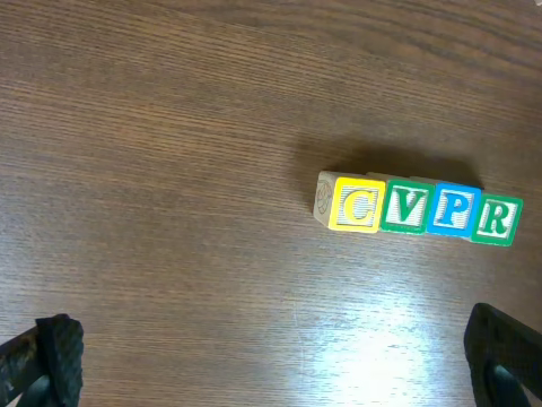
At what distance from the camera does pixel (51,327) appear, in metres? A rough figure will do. 0.08 m
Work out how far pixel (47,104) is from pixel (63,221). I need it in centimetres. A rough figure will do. 6 cm
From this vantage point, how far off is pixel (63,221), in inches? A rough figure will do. 8 in
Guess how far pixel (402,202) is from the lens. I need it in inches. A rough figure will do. 8 in
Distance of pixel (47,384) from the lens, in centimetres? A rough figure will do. 8 cm
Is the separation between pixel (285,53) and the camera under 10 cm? no
